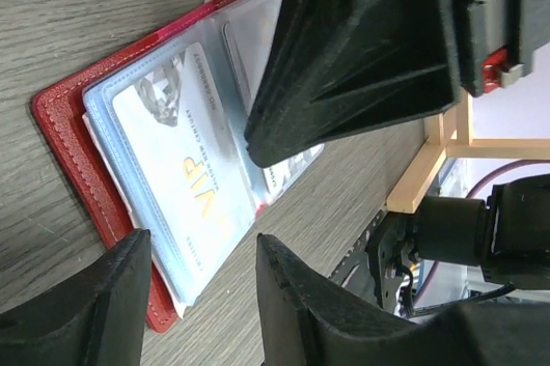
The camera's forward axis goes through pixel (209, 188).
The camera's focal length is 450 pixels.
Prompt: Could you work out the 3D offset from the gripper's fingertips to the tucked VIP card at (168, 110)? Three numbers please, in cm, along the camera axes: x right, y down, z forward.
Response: (-1.3, -4.7, 1.8)

